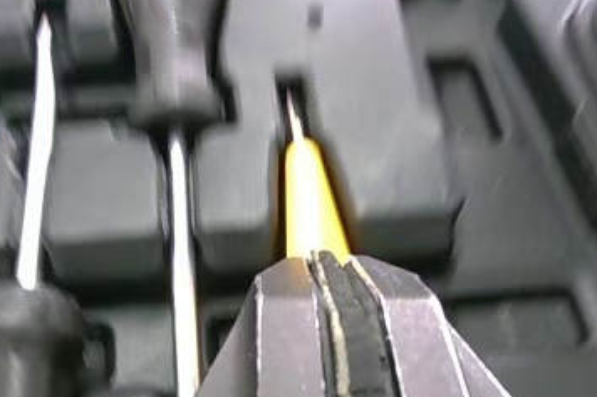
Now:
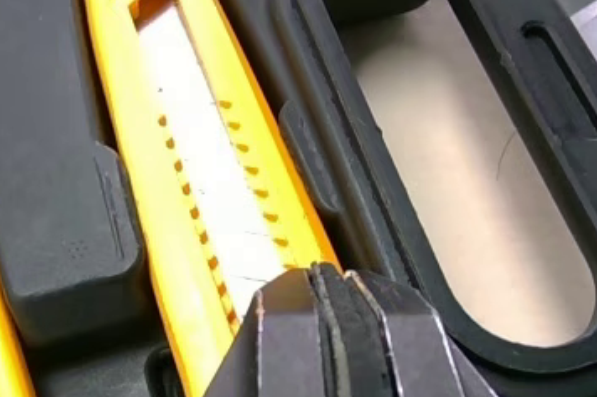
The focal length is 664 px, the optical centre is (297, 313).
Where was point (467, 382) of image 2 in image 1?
on the gripper
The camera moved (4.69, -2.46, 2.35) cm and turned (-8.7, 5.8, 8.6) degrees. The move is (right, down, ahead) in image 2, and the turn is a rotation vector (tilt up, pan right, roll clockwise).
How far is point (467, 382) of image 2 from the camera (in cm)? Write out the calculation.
Match in image 1: it moves with the camera, so can't triangulate
Depth ~ 6.8 cm
